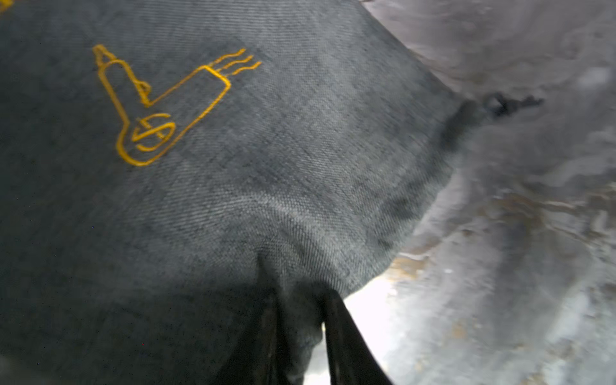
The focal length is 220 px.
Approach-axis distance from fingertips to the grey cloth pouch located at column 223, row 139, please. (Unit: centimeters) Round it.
3
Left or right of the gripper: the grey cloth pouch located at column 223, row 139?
left
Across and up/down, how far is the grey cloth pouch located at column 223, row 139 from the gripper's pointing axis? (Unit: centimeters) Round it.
left 3, up 6
